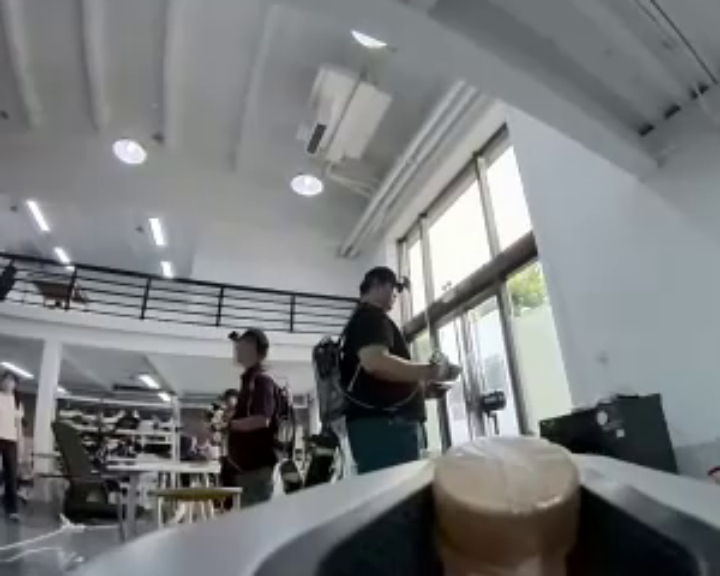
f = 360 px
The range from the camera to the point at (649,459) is 133.4 cm.
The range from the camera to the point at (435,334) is 547.9 cm.
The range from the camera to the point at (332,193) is 750.1 cm.
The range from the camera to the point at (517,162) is 350.5 cm.
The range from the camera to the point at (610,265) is 227.8 cm.
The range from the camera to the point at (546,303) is 341.2 cm.
